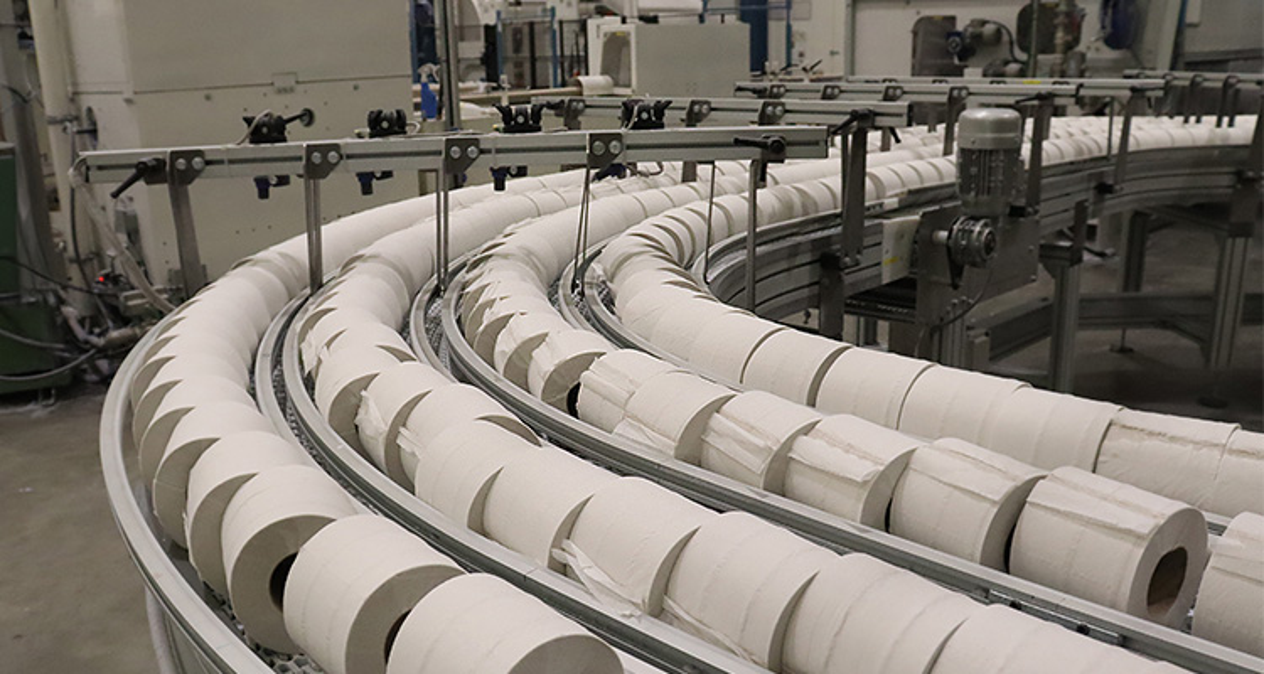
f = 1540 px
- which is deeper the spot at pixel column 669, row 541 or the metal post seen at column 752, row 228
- The metal post seen at column 752, row 228
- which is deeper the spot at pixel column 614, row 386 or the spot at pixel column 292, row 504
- The spot at pixel column 614, row 386
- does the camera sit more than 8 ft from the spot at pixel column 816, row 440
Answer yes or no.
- No
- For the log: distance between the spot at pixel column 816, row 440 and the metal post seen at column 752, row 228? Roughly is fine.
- 3 ft
